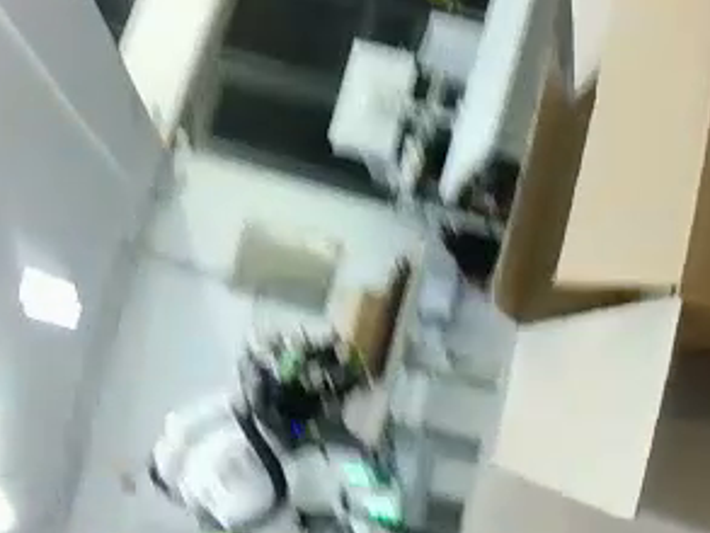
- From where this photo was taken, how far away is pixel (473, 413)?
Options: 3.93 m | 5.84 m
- 3.93 m
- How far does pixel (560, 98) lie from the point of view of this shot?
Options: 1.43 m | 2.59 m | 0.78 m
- 0.78 m
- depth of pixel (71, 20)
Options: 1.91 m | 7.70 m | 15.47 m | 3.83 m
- 3.83 m
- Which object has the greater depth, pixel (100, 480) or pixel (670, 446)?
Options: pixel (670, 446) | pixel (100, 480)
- pixel (100, 480)
